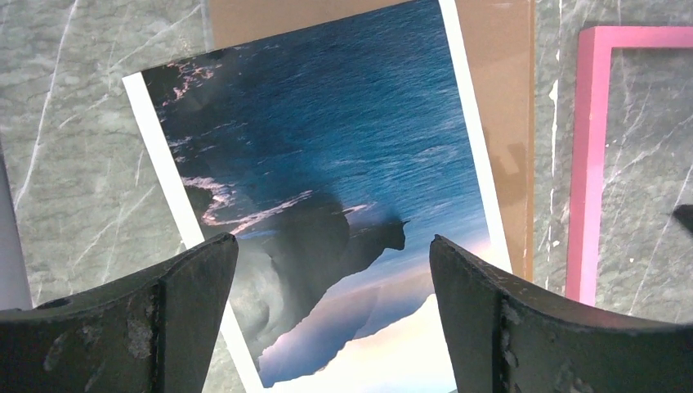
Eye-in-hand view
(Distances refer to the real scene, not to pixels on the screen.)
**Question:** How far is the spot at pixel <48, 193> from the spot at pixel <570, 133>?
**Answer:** 19.5 inches

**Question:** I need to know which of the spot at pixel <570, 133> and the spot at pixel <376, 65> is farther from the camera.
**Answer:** the spot at pixel <570, 133>

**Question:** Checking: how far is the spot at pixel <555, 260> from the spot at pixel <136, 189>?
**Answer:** 17.1 inches

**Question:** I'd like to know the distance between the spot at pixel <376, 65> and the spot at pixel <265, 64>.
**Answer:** 3.9 inches

